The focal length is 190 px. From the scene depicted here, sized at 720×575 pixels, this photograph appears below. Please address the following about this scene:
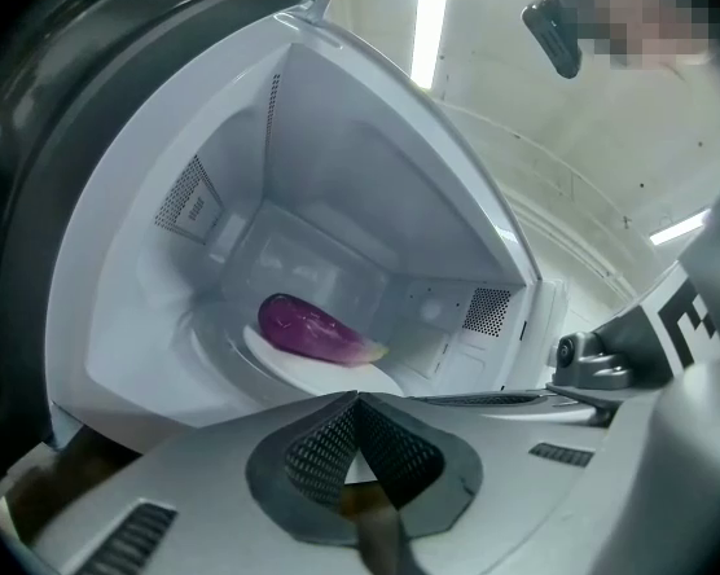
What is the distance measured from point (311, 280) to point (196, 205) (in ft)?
0.705

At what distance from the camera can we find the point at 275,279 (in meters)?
0.310

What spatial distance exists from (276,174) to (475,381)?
31.6 cm

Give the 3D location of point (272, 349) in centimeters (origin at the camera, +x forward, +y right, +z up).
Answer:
(14.0, -6.7, -4.7)

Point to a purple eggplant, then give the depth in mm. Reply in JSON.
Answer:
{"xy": [314, 328], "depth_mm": 156}

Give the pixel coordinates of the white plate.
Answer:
(336, 376)

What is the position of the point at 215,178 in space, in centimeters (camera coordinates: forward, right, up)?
(13.5, -12.5, 9.5)

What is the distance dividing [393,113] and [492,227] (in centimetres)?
10.7

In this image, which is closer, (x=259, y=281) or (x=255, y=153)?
(x=255, y=153)

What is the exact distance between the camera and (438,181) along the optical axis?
4.62 inches

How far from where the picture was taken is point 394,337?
0.302m

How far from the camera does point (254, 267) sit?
0.963ft

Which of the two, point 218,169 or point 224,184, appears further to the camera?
point 224,184

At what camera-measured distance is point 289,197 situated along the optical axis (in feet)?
0.839

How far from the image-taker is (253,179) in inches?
7.27

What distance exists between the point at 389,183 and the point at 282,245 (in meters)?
0.218

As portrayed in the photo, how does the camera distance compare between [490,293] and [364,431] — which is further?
[490,293]

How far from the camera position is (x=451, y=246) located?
0.649 feet

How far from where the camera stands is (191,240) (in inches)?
6.20
